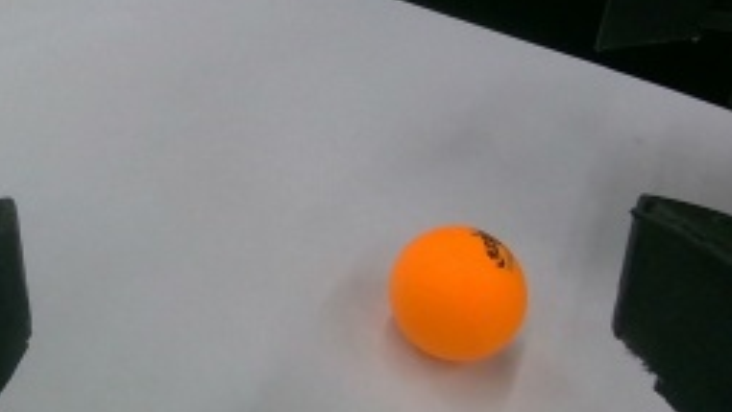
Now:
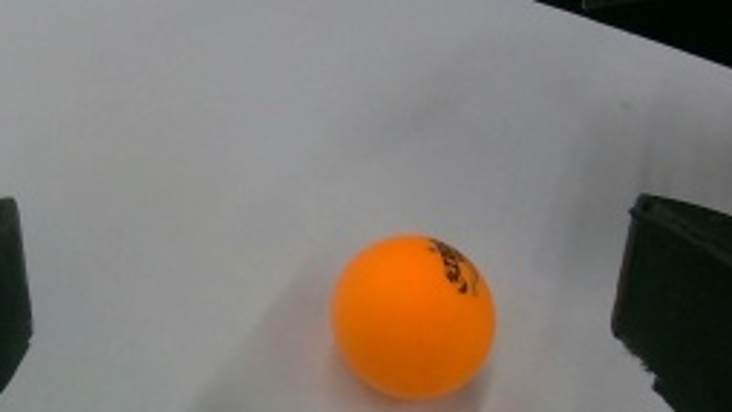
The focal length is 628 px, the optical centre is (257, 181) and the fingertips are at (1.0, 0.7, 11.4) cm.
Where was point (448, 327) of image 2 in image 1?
[488, 298]
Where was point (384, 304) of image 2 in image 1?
[436, 276]
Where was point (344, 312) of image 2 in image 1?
[400, 289]
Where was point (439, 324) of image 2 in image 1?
[481, 295]
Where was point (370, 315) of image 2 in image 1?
[422, 290]
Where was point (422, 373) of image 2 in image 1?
[467, 338]
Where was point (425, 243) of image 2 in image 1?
[468, 230]
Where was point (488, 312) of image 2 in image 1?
[521, 284]
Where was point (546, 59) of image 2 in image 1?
[564, 98]
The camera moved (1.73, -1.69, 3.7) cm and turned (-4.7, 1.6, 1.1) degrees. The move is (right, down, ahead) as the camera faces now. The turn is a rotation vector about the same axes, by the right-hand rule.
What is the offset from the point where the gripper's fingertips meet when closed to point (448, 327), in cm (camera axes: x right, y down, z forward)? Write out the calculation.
Match in image 1: (488, 298)
Lens distortion: small
Without the rotation = (488, 298) rotated by (4.7, -1.6, -1.1) degrees = (467, 240)
Parallax in y = 240 - 327 = -87 px
Pixels from centre = 240 - 181 = 59 px
Depth = (focal length * move down - pixels from centre * move ahead) / parallax = (628 * (-1.69) - 59 * 3.7) / (-87) = (-1061.32 - 218.3) / (-87) = -1279.62 / (-87) = 14.7 cm
Right of the camera = (x - centre x) * depth / focal length = (448 - 257) * 14.7 / 628 = 4.5 cm
Down from the camera = (y - centre y) * depth / focal length = (327 - 181) * 14.7 / 628 = 3.4 cm
Offset = (right, down, depth) - fingertips = (4.5, 3.4, 14.7) - (1.0, 0.7, 11.4) = (3.5, 2.7, 3.3) cm
If I closed now, would that point be between the fingertips? no
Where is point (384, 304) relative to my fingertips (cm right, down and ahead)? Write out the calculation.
Match in image 1: (436, 276)
Lens distortion: small
Without the rotation = (436, 276) rotated by (4.7, -1.6, -1.1) degrees = (417, 220)
Parallax in y = 220 - 304 = -84 px
Pixels from centre = 220 - 181 = 39 px
Depth = (focal length * move down - pixels from centre * move ahead) / parallax = (628 * (-1.69) - 39 * 3.7) / (-84) = (-1061.32 - 144.3) / (-84) = -1205.62 / (-84) = 14.4 cm
Right of the camera = (x - centre x) * depth / focal length = (384 - 257) * 14.4 / 628 = 2.9 cm
Down from the camera = (y - centre y) * depth / focal length = (304 - 181) * 14.4 / 628 = 2.8 cm
Offset = (right, down, depth) - fingertips = (2.9, 2.8, 14.4) - (1.0, 0.7, 11.4) = (1.9, 2.1, 3.0) cm
If I closed now, would that point be between the fingertips? no
